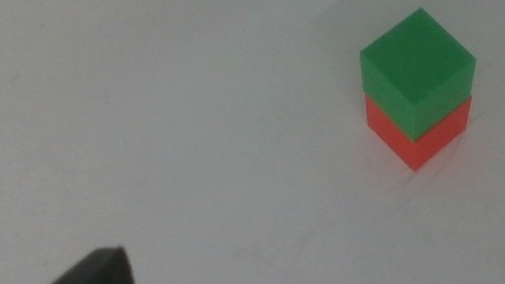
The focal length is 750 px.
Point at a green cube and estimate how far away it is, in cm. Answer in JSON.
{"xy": [416, 65], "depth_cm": 42.6}
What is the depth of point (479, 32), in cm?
56.5
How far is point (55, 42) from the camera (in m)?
0.60
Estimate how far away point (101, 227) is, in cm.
51.7
